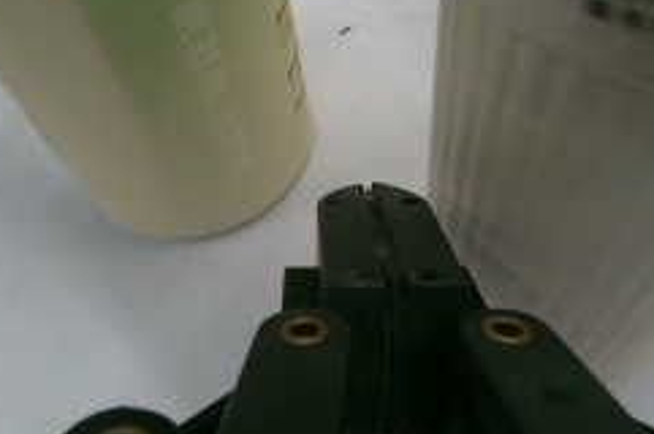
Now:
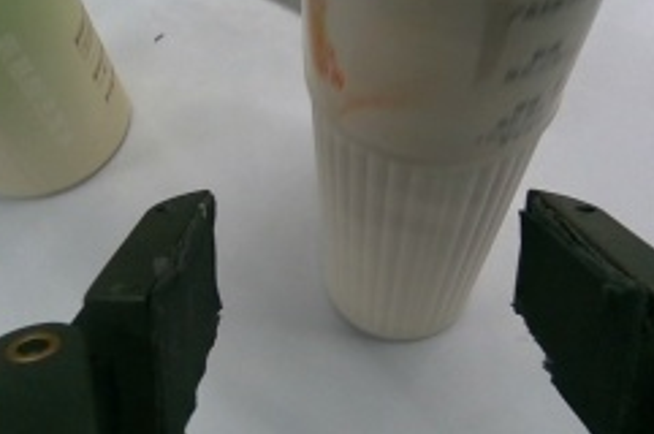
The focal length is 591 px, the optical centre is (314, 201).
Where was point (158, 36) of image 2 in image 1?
[345, 29]
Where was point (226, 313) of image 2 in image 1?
out of view
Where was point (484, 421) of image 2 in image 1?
out of view
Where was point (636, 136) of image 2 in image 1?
out of view
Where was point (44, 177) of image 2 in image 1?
[202, 215]
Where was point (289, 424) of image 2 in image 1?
out of view
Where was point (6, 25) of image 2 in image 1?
out of view
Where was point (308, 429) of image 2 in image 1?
out of view
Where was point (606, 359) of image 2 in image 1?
on the gripper
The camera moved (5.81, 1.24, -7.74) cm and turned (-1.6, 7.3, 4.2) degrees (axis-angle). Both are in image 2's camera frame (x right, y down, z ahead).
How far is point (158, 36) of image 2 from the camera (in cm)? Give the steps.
In image 1: (345, 29)
Lens distortion: small
Corrected for the turn = (345, 29) rotated by (1.6, -7.3, -4.2) degrees = (256, 11)
Parallax in x = 256 - 158 = 98 px
Pixels from centre = 256 - 314 = -58 px
Depth = (focal length * move right - pixels from centre * move ahead) / parallax = (591 * 5.81 - (-58) * (-7.74)) / 98 = (3433.71 - 448.92) / 98 = 2984.79 / 98 = 30.5 cm
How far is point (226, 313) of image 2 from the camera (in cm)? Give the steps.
In image 1: out of view, so can't triangulate
Depth by eye ≈ 22.6 cm
